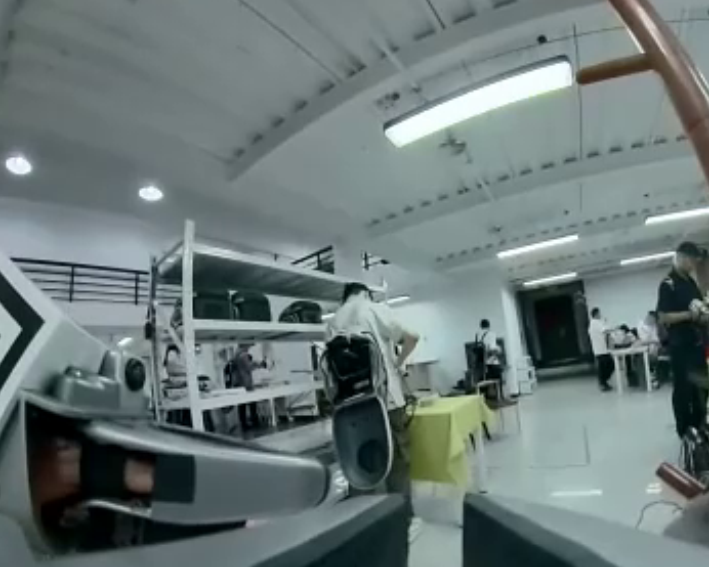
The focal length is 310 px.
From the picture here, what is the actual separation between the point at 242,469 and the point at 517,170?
333.7cm

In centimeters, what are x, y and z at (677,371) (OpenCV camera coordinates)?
(235.2, 57.2, 143.7)

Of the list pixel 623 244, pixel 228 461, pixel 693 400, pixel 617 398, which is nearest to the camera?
pixel 228 461

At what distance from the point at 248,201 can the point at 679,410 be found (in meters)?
4.216

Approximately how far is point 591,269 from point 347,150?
12.757 feet

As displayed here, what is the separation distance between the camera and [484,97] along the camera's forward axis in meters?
1.524

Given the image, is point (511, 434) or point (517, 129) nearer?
point (517, 129)

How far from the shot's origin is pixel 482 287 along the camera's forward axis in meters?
4.306

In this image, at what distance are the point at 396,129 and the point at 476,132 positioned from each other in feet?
2.941

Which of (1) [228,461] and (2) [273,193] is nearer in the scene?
(1) [228,461]

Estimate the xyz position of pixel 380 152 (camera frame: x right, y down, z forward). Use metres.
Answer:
(0.182, -1.102, 2.584)

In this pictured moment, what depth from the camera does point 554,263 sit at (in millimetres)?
4051

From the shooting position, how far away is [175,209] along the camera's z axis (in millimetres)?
3092

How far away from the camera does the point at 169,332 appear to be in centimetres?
178.7

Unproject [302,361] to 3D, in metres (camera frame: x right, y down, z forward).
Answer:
(-0.841, 1.191, 4.838)

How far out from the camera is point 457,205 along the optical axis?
3213mm

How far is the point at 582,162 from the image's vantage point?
244.0 centimetres

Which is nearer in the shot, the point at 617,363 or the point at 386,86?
the point at 386,86

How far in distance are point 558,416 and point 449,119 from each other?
139.79 inches

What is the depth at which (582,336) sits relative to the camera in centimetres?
390.7

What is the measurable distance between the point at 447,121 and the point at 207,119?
1.605 metres

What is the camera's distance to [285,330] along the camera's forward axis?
2.039 meters

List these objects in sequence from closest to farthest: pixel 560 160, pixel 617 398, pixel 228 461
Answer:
1. pixel 228 461
2. pixel 560 160
3. pixel 617 398
